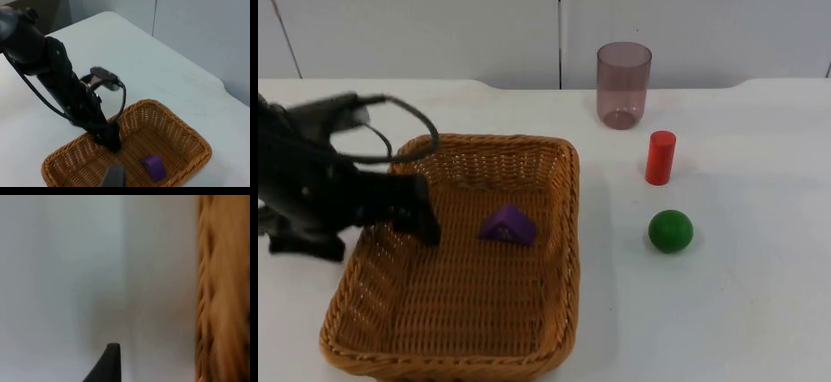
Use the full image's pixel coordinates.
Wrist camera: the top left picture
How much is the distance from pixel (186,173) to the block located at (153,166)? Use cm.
7.0 cm

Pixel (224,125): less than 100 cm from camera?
yes

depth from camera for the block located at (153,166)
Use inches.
23.5 in

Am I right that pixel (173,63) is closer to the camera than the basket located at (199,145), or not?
no

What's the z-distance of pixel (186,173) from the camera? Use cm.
55.7 cm

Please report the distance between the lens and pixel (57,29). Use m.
1.583 m

